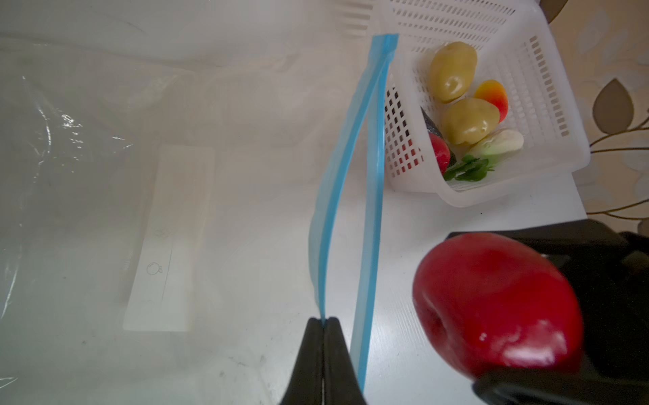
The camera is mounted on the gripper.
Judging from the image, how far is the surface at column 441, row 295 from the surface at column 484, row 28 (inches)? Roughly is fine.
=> That's roughly 18 inches.
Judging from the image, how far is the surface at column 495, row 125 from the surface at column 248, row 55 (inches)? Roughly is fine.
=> That's roughly 14 inches.
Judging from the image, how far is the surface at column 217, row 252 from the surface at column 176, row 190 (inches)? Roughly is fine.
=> That's roughly 3 inches.
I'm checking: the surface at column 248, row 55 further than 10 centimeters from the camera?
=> yes
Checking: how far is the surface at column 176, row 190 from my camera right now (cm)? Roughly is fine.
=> About 22 centimeters from the camera.
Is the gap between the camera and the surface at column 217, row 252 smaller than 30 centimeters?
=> yes
